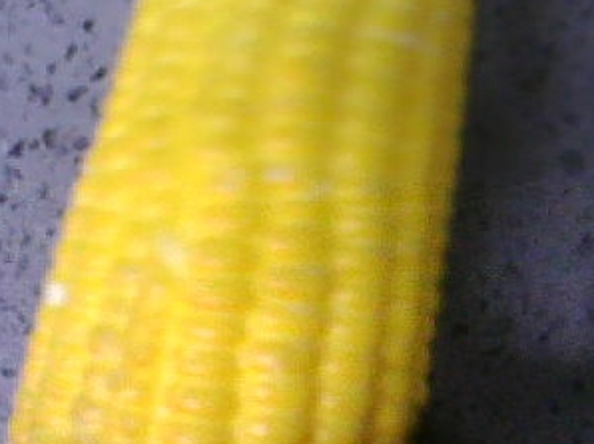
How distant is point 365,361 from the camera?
10.2 cm

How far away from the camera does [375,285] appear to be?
0.342 ft

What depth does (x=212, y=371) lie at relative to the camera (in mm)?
98

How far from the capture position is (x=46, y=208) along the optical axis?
15.5cm

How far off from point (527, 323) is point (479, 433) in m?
0.02

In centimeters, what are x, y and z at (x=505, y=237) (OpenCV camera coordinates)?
(2.9, 0.2, 14.3)

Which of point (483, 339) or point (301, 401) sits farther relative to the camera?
point (483, 339)

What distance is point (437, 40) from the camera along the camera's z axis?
0.11 metres

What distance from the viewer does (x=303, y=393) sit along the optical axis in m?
0.10

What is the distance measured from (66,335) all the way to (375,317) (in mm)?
34

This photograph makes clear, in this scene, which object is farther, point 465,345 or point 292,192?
point 465,345

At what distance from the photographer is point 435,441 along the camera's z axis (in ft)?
0.36

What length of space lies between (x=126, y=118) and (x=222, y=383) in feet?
0.12

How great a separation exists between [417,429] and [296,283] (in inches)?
0.88

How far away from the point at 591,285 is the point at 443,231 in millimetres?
34

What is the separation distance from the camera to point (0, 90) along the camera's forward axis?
159mm

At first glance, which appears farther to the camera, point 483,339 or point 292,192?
point 483,339

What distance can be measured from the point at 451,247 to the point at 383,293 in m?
0.04

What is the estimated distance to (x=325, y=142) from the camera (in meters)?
0.11

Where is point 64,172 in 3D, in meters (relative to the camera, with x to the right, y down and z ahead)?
(-0.037, -0.008, 0.155)

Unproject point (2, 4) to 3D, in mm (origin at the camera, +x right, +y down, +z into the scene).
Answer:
(-49, -36, 160)
